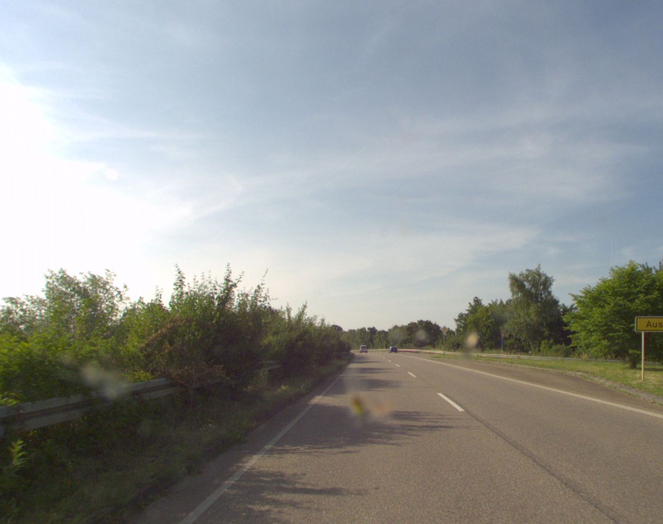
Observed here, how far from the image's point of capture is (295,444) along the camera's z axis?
7.14 meters

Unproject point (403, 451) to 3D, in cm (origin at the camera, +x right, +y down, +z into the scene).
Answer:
(101, 263, 652)

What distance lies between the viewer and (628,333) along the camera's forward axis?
80.0 ft

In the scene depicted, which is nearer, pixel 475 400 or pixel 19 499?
pixel 19 499

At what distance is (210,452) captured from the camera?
6427 millimetres

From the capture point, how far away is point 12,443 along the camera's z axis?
465cm

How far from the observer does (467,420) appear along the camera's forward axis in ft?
29.3

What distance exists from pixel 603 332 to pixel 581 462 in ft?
76.0

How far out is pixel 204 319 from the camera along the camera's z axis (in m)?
9.70

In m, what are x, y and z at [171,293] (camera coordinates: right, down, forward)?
(-3.27, 0.67, 10.36)

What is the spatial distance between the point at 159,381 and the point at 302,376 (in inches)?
472

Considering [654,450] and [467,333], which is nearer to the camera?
[654,450]

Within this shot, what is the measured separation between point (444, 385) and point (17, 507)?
47.1 feet

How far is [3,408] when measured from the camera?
182 inches

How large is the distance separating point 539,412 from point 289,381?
935 cm

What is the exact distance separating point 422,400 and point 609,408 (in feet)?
14.5

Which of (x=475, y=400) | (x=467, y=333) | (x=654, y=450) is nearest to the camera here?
(x=654, y=450)

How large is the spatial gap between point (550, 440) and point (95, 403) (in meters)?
6.34

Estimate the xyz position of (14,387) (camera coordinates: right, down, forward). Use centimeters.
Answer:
(-326, 130, 516)

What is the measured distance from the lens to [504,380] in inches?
714

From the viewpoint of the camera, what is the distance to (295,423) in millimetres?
9282

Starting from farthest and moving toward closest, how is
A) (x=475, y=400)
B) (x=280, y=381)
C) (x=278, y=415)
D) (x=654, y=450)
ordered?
(x=280, y=381) > (x=475, y=400) > (x=278, y=415) > (x=654, y=450)

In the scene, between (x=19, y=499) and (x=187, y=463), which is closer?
(x=19, y=499)
